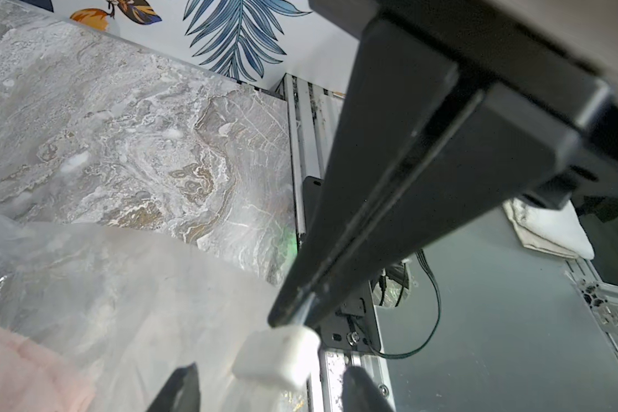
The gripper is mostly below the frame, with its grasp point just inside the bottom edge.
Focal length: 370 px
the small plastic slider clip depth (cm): 9.0
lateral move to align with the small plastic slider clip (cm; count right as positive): 0.1
